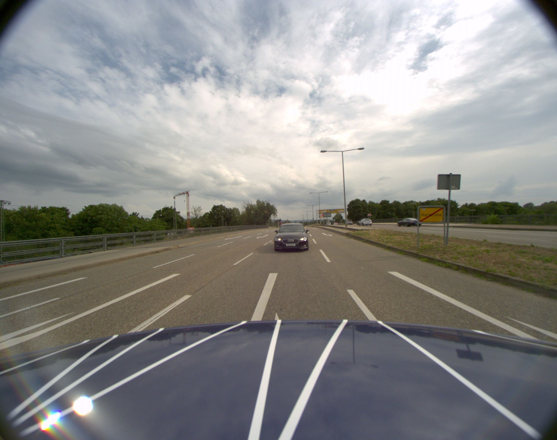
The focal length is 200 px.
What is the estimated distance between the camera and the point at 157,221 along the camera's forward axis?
72796 millimetres

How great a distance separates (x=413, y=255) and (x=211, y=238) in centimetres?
1808

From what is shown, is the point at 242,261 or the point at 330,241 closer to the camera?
the point at 242,261

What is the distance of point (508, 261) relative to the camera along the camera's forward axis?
5617 mm

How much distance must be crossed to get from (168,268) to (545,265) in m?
11.5

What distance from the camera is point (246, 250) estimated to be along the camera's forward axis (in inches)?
456

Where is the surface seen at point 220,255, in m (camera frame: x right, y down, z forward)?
(-3.12, 1.76, 10.33)

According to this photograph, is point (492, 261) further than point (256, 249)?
No

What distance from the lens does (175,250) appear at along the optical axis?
1375 cm

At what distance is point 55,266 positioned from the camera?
8.65 m

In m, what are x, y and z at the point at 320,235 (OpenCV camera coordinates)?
(4.21, 1.33, 20.27)

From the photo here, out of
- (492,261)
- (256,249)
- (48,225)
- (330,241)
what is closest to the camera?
(492,261)

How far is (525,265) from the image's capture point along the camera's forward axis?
202 inches

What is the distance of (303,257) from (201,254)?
613 cm

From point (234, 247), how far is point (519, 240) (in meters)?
15.7

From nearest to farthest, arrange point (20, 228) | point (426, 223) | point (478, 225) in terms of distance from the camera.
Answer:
point (426, 223), point (478, 225), point (20, 228)

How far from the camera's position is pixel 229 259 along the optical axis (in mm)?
8961

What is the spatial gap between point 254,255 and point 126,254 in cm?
797

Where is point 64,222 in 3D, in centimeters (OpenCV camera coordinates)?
(-6859, 21, 6244)

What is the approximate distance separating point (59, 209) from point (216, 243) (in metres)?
95.8

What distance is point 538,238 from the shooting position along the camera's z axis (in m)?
11.0

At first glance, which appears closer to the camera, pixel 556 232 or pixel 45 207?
pixel 556 232

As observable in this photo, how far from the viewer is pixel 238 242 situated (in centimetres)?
1692
